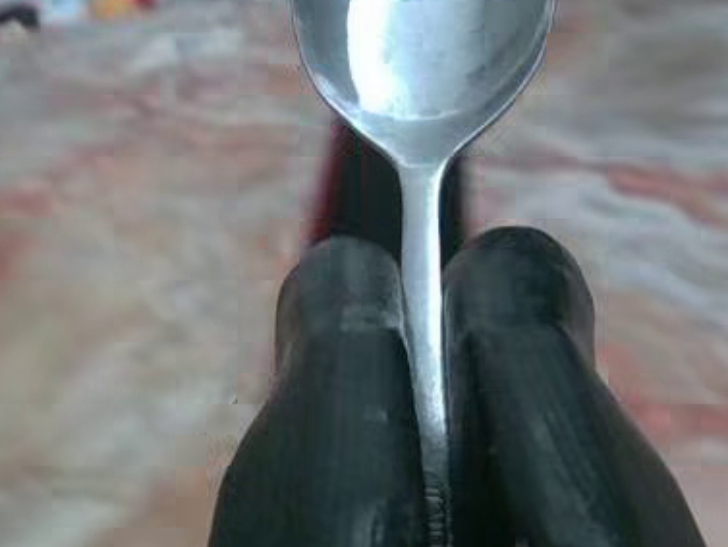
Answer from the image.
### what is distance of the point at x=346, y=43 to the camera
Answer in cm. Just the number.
12.1

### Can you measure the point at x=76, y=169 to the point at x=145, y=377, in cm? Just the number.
24.0

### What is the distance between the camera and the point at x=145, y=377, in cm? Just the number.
29.9

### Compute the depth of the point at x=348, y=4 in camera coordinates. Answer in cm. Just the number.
12.0

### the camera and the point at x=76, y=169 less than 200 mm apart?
no

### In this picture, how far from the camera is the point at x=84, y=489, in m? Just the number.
0.255

